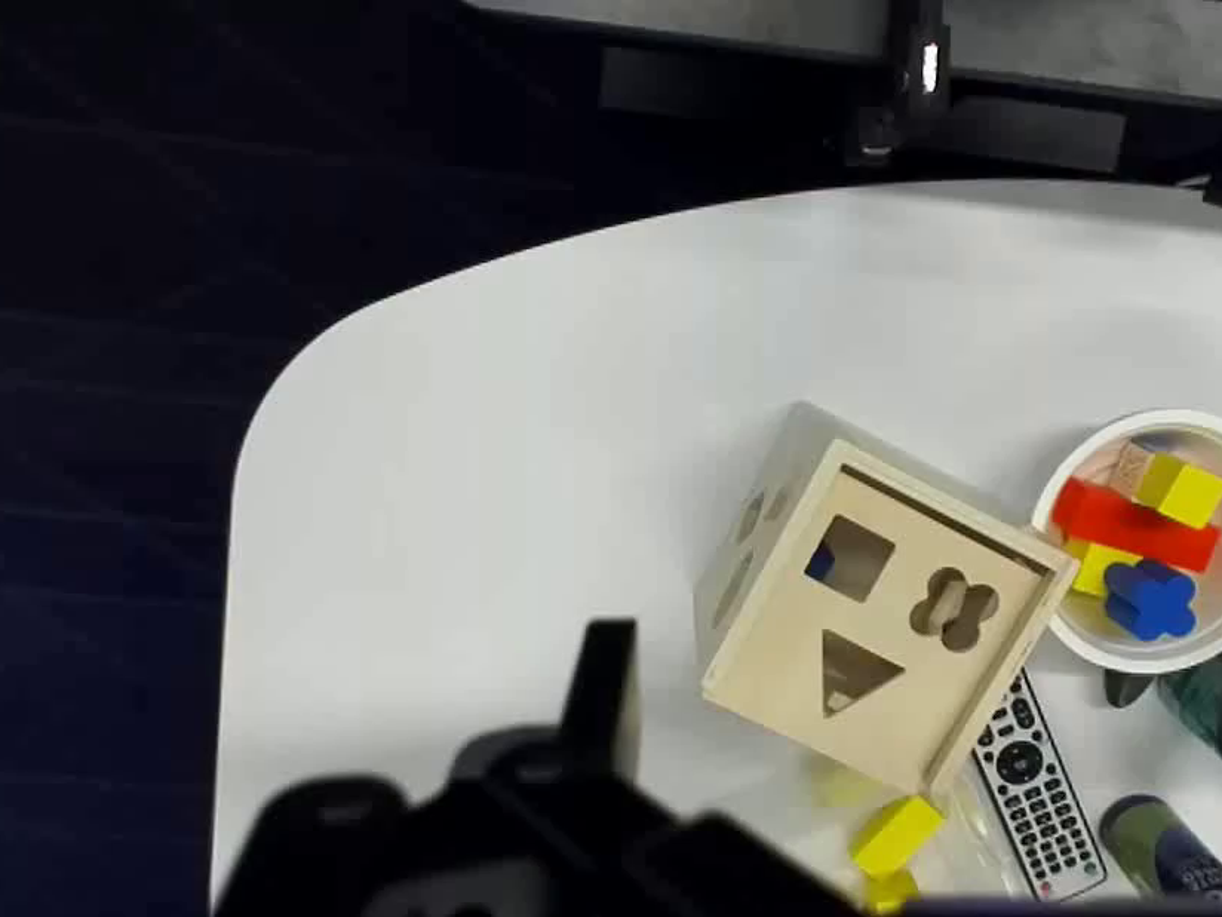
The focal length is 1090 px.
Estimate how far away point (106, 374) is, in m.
1.32
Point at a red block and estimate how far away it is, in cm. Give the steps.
Pixel: (1095, 514)
Edge pixels: (1056, 503), (1213, 547)
Size in the image = sqrt((1213 - 1056)**2 + (547 - 503)**2) = 163 px
Physical size ~ 9.7 cm
Distance from the camera = focal length * physical size / size in the image = 1090 * 9.7 / 163 = 64.9 cm
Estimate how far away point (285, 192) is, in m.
1.28
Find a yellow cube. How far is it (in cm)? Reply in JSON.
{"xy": [903, 825], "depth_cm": 67.7}
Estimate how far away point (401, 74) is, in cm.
126.0
